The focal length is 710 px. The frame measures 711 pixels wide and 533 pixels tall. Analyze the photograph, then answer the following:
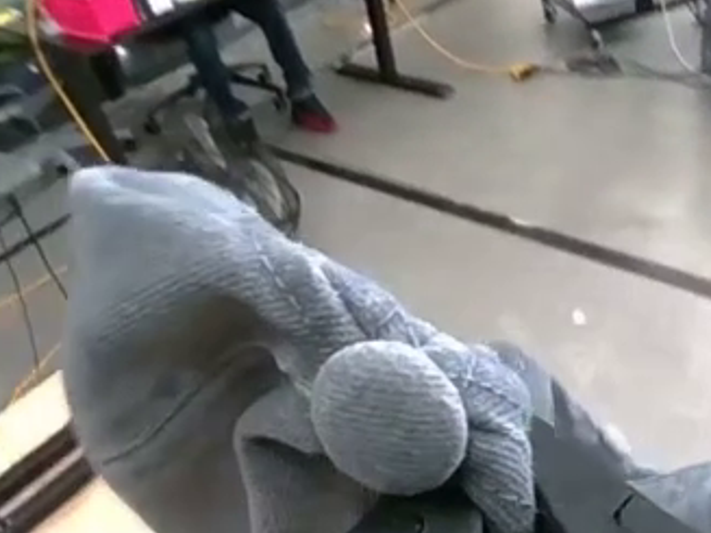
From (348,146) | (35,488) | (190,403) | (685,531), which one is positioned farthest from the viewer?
(348,146)

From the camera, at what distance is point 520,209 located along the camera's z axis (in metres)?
2.453

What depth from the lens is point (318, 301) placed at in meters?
0.091

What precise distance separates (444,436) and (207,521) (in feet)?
0.171

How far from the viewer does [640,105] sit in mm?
2835

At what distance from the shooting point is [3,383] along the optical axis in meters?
2.399

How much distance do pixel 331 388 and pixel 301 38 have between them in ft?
14.350

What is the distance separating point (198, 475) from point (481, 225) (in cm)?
238.2

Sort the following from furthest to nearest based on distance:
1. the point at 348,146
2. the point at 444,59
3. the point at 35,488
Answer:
the point at 444,59
the point at 348,146
the point at 35,488

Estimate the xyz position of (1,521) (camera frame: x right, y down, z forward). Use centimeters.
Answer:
(-33.7, 24.4, 69.3)

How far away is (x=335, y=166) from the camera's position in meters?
3.001

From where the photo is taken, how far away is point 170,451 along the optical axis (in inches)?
4.17

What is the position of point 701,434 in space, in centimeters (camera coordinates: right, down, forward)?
(79.8, 38.5, 153.1)

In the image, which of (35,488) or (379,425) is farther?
(35,488)

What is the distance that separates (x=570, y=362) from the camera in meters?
1.817

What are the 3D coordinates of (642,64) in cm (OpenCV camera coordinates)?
(129.9, -91.5, 312.0)

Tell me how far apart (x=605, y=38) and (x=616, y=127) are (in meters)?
0.927

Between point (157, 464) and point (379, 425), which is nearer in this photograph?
point (379, 425)

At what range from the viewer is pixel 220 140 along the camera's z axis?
2.468 m

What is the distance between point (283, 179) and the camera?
8.622ft

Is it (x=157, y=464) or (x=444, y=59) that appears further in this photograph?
(x=444, y=59)

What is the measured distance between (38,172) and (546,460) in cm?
106.1

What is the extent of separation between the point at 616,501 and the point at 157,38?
2.641 metres
